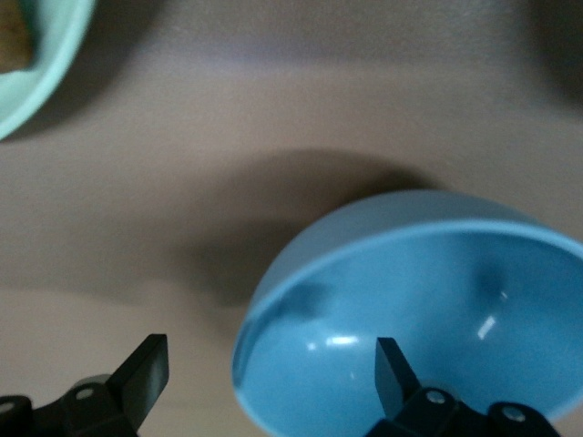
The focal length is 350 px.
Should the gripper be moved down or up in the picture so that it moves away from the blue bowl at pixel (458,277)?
down
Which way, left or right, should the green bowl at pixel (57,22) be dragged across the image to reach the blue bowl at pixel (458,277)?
right
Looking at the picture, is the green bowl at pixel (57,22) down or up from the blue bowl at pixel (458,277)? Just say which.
up
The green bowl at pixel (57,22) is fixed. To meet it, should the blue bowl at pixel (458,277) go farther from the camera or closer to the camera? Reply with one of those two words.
closer
